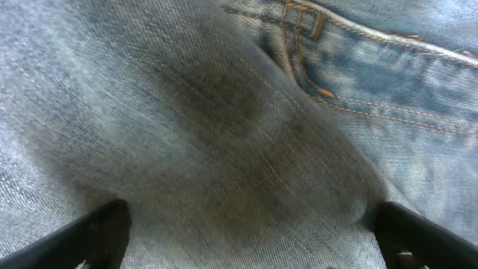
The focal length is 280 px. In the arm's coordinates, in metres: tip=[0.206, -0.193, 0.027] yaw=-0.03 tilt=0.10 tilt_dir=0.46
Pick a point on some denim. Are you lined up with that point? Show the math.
Denim: at (193, 95)
Going straight down, the gripper lands at: (251, 210)
Error right in the image ≈ -0.018 m
Error up in the image ≈ 0.039 m
Image right, in the arm's axes = (cos(yaw), sin(yaw)) = (cos(-0.03), sin(-0.03)) = (1.000, -0.030)
Image up, in the arm's axes = (-sin(yaw), cos(yaw)) = (0.030, 1.000)
Move = error right × image right + error up × image up = -0.018 × (1.000, -0.030) + 0.039 × (0.030, 1.000) = (-0.017, 0.040) m
Goal = tip + move = (0.206, -0.193) + (-0.017, 0.040) = (0.189, -0.153) m
Length of the move = √((-0.017)² + 0.040²) = 0.043 m
Lined up (within 0.02 m)? 0.043 ≥ 0.02, so no
